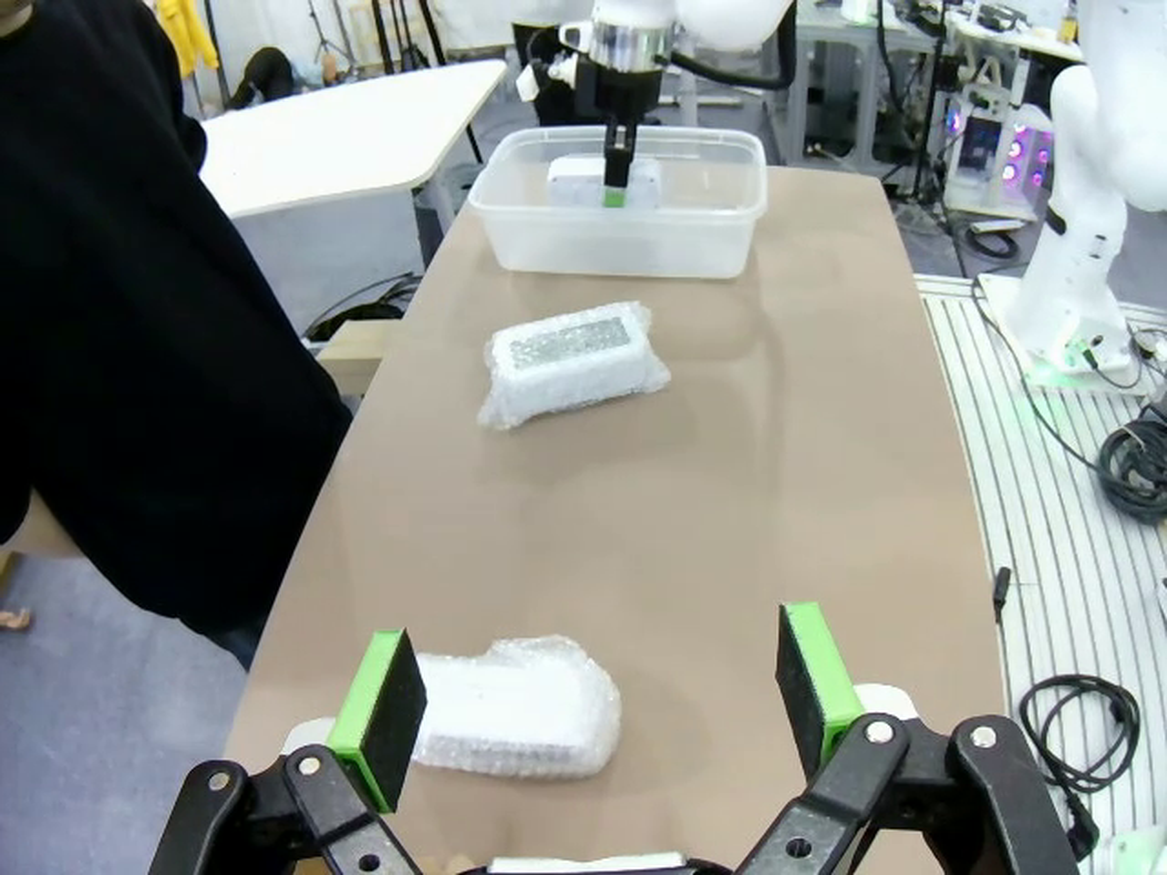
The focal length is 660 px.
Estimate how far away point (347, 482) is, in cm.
59.4
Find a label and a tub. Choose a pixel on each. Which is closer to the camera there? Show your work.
Label: at (569, 341), depth ≈ 60.6 cm
Tub: at (722, 247), depth ≈ 68.0 cm
Depths: 60.6 < 68.0
Closer to the camera: label
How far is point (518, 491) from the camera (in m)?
0.572
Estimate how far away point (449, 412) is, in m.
0.637
